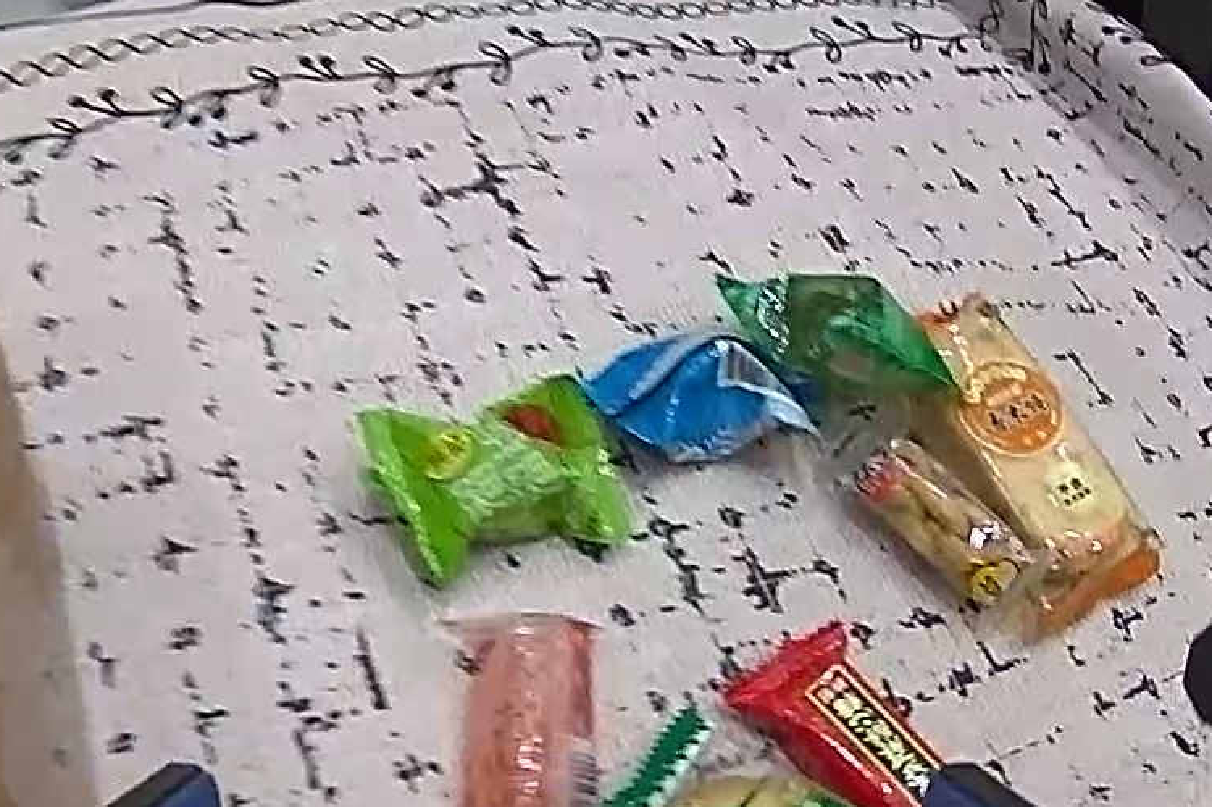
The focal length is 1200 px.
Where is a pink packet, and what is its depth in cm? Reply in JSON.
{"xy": [525, 733], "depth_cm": 24.1}
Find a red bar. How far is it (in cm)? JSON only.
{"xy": [835, 725], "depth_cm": 25.6}
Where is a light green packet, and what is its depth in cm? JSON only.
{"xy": [497, 475], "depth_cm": 26.8}
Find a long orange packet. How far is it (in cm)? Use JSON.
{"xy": [1036, 459], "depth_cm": 30.8}
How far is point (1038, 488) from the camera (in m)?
0.30
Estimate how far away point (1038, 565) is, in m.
0.29
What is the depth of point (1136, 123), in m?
0.44
